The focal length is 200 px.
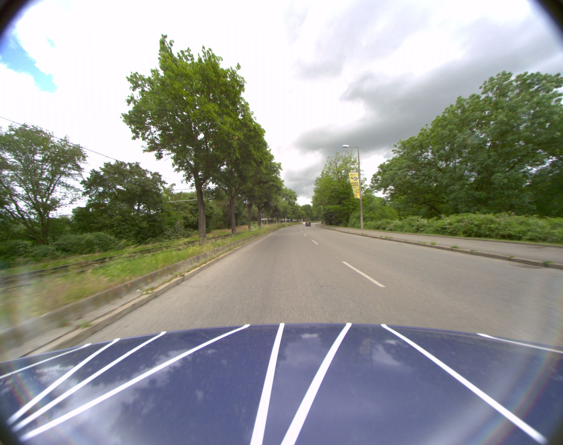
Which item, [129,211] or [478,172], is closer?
[478,172]

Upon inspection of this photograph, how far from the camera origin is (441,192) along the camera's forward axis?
27312 mm

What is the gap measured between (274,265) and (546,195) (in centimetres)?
2588

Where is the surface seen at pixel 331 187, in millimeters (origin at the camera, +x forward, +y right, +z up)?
(41140, 10175, 7700)

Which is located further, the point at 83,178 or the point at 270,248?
the point at 83,178

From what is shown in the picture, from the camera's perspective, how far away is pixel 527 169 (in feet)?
61.5

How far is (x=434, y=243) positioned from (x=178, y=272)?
36.6ft

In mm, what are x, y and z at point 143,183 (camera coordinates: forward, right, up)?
(25285, -17797, 5249)

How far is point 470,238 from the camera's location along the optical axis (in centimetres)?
1157

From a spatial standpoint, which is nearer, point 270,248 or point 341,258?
point 341,258

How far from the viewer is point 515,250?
24.3 ft

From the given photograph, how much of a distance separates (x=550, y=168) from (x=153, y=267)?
30.4 meters

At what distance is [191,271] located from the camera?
6569 mm

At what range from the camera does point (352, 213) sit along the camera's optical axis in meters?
36.7

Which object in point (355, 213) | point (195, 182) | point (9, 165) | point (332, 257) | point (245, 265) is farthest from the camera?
point (355, 213)

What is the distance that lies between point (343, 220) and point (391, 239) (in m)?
25.6

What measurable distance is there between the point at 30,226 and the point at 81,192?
684cm

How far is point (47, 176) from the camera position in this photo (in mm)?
20002

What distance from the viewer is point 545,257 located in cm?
623

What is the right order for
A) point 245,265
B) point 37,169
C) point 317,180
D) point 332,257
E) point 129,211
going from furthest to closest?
point 317,180
point 129,211
point 37,169
point 332,257
point 245,265

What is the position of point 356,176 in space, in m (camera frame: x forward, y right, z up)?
(26.48, 9.97, 6.43)

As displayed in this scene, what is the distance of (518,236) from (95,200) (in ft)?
146

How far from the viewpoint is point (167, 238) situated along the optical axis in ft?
103
